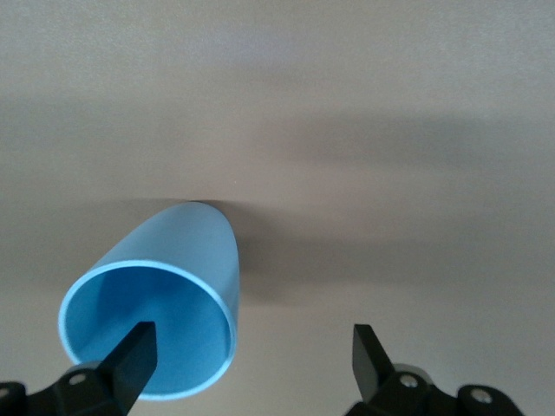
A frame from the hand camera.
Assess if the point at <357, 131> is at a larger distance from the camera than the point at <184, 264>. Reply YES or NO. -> YES
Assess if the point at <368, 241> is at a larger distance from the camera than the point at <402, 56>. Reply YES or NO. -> YES
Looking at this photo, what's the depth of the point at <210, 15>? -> 196 mm.
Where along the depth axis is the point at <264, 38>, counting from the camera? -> 200 mm from the camera.
